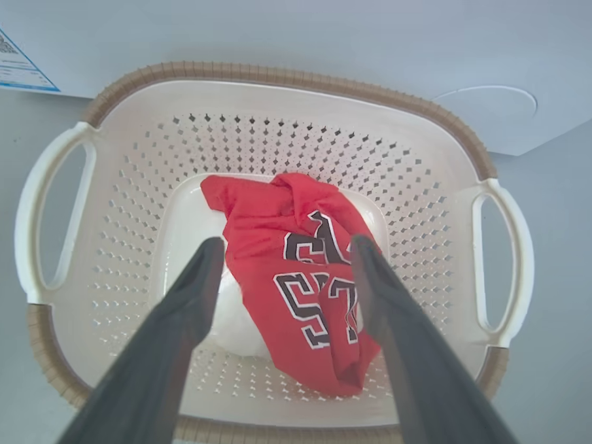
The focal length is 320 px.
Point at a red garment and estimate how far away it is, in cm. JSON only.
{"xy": [295, 221], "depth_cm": 32.4}
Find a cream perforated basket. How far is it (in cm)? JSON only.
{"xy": [190, 119], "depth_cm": 27.5}
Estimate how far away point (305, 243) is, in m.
0.313
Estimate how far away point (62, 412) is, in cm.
29.7
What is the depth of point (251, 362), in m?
0.297
